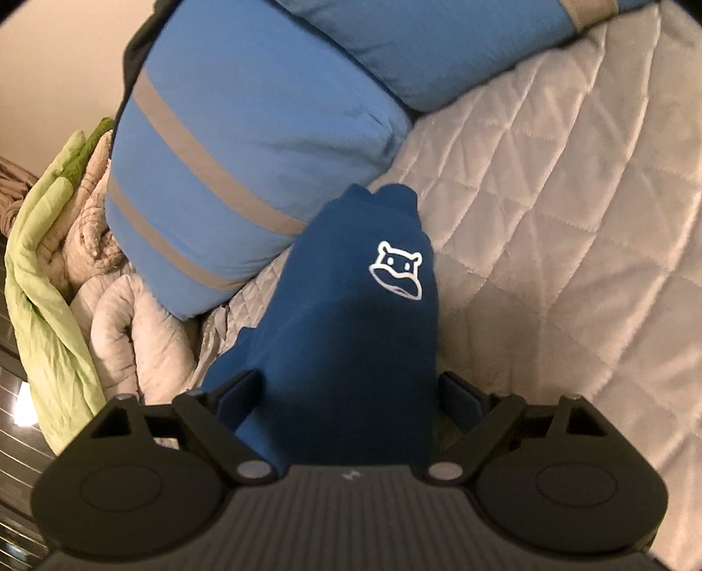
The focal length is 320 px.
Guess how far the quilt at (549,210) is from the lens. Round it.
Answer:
roughly 14 centimeters
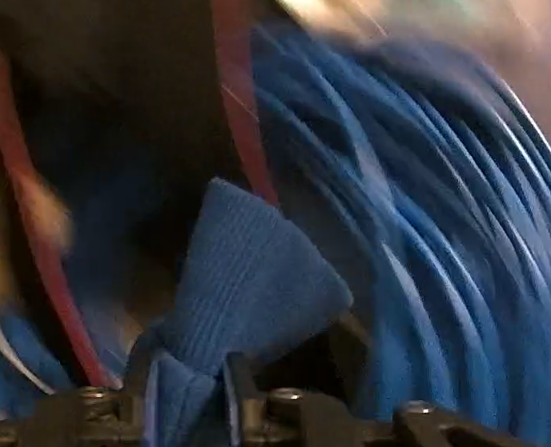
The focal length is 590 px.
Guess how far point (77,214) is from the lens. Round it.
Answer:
roughly 29 centimeters
